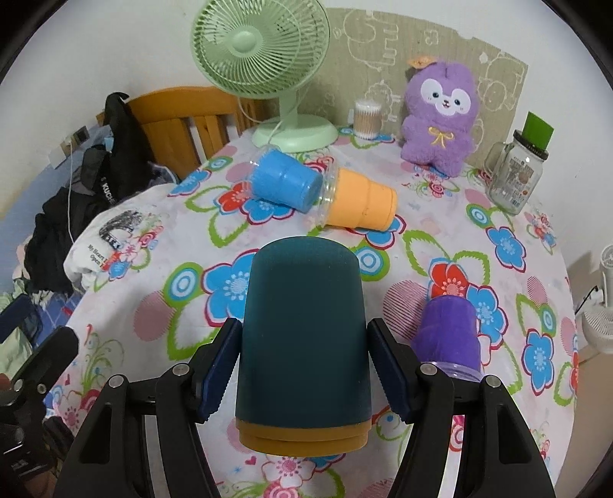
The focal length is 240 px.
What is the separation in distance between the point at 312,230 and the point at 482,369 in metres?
0.246

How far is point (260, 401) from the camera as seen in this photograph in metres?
0.082

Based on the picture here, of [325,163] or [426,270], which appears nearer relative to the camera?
[426,270]

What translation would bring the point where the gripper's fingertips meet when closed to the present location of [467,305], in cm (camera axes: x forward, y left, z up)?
(2.8, -13.3, 0.1)

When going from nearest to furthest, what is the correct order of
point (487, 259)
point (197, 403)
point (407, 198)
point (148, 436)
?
point (197, 403) → point (148, 436) → point (487, 259) → point (407, 198)

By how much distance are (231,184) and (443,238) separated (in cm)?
31.4

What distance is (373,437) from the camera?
14.6cm

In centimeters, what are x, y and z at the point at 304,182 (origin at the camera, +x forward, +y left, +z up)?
(25.7, -0.1, 9.0)

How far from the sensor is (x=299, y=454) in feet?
0.227

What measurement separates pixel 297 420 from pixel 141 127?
1.004 metres

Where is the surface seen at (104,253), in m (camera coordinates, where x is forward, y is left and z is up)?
(0.365, 0.419, 0.018)

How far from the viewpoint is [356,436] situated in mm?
78

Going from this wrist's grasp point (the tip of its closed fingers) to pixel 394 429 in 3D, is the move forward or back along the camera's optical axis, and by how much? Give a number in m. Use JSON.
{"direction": "forward", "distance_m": 0.019}

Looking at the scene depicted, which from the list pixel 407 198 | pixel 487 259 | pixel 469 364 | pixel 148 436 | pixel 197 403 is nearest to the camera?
pixel 197 403

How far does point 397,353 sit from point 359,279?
0.163ft

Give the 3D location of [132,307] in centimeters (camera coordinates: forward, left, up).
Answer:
(22.0, 20.1, -5.4)

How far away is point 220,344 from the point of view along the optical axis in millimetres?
89

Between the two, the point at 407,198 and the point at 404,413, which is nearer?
the point at 404,413

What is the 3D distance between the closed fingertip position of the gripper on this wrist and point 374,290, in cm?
12.0

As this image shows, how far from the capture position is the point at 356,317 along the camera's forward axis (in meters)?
0.107

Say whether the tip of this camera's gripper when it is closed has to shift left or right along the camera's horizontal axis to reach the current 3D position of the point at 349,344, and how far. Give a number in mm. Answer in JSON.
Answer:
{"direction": "right", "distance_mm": 18}

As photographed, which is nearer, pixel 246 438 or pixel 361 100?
pixel 246 438

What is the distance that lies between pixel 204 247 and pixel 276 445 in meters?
0.242

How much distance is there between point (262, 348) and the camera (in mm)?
96

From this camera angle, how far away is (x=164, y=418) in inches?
1.89

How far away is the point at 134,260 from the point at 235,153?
0.271 metres

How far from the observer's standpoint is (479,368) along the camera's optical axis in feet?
0.373
